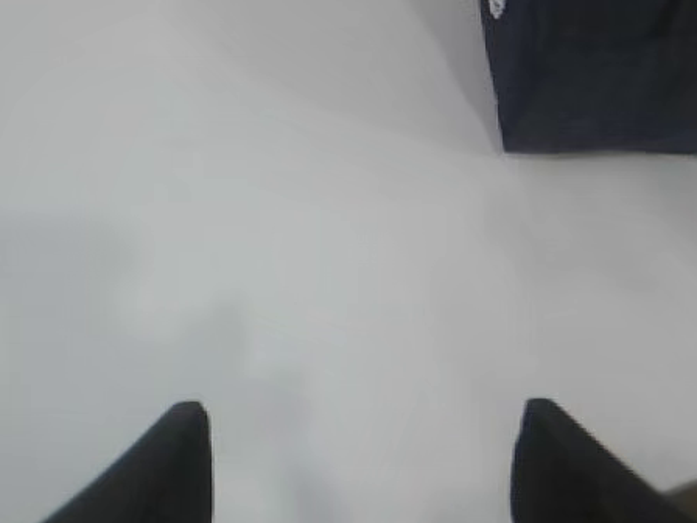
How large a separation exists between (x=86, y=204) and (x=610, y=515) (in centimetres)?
39.2

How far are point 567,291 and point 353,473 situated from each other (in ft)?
0.46

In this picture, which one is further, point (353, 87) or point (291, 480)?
point (353, 87)

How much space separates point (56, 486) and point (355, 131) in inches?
9.62

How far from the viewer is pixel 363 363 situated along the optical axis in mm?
377

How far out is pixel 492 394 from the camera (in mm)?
366

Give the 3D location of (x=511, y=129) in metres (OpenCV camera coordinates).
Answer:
(0.088, -0.071, 0.415)

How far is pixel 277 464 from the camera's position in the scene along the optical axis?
355mm

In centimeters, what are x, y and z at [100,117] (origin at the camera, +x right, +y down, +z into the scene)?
(-14.9, -8.6, 46.1)

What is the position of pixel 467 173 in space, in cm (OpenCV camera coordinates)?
(6.7, -4.9, 42.8)

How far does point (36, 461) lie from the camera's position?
0.36 meters

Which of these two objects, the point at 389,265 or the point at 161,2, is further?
the point at 161,2

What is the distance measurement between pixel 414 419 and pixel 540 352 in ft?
0.23

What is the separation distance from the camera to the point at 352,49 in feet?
1.57

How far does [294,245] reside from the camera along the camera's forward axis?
412mm

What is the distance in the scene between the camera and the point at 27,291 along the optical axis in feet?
1.33

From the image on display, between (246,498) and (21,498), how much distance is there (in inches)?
4.09

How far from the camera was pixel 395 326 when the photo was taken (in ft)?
1.26

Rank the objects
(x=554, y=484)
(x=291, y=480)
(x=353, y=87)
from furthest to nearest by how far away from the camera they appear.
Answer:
(x=353, y=87)
(x=291, y=480)
(x=554, y=484)

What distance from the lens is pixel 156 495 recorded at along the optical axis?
9.1 cm

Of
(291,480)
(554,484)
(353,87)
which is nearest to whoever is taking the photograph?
(554,484)

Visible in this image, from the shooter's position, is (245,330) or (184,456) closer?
(184,456)

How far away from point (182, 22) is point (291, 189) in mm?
153
